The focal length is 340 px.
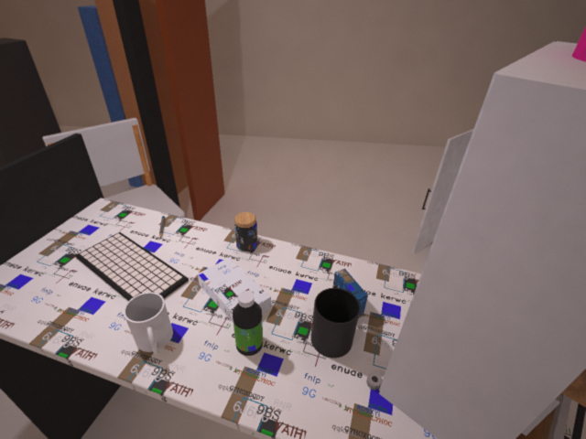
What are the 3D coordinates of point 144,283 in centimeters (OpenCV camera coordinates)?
(-36.5, 15.6, 82.8)

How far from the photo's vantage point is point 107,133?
1677 millimetres

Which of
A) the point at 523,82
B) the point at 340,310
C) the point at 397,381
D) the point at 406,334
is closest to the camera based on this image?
the point at 523,82

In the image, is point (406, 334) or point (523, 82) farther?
point (406, 334)

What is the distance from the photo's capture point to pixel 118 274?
85.0cm

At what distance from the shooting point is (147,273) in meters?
0.85

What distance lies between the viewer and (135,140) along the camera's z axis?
178.4 cm

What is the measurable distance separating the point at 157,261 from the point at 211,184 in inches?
65.65

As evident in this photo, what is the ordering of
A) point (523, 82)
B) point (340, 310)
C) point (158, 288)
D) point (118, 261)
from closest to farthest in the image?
point (523, 82)
point (340, 310)
point (158, 288)
point (118, 261)

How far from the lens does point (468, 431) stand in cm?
52.5

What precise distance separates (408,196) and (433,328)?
2.49 meters

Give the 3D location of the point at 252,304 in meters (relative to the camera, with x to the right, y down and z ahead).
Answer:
(-0.076, 0.159, 0.632)

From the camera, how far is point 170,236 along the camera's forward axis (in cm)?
100.0

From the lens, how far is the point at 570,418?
61.9cm

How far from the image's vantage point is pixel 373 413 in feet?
2.02

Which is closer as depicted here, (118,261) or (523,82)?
(523,82)

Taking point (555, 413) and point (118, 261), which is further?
point (118, 261)

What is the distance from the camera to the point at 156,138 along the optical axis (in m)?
1.90

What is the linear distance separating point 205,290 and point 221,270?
61 millimetres

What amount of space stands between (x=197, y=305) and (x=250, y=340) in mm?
198

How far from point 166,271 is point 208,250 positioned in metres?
0.13

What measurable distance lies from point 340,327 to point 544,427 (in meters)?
0.34

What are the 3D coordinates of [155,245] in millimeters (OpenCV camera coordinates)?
(-394, 75, 965)
